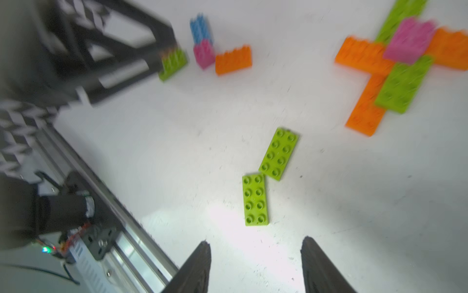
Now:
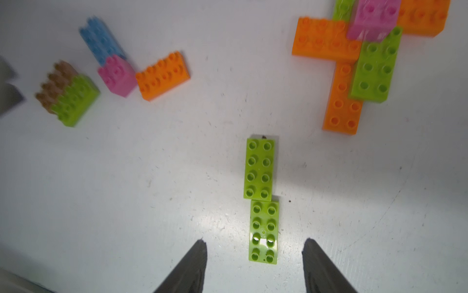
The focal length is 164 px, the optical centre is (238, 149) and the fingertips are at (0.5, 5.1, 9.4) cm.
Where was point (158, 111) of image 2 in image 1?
[222, 84]
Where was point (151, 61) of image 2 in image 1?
[229, 49]
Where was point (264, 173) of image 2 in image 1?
[280, 157]
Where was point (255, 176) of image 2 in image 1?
[272, 157]
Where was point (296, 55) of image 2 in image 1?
[338, 63]
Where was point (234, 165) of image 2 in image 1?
[264, 136]
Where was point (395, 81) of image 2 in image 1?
[418, 98]
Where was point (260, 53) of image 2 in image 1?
[310, 58]
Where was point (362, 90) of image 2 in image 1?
[385, 98]
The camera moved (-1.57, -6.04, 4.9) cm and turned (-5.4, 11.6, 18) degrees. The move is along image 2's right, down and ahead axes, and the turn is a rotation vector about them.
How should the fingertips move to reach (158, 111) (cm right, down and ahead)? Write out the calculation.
In image 1: (222, 84)
Lens distortion: small, but non-square pixels can throw off triangulation
Depth ≈ 20.1 cm
Right of the camera ≈ -9.8 cm
Down from the camera ≈ -4.4 cm
From the fingertips = (right, down, depth) − fingertips = (-9.8, -4.4, 20.1) − (0.5, 5.1, 9.4) = (-10.3, -9.5, 10.7) cm
Would closing now pinch that exact spot? no
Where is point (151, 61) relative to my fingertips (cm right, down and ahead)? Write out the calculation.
In image 1: (229, 49)
Lens distortion: small, but non-square pixels can throw off triangulation
Depth ≈ 20.3 cm
Right of the camera ≈ -10.7 cm
Down from the camera ≈ -10.1 cm
From the fingertips = (right, down, depth) − fingertips = (-10.7, -10.1, 20.3) − (0.5, 5.1, 9.4) = (-11.2, -15.2, 10.9) cm
Would closing now pinch that exact spot? no
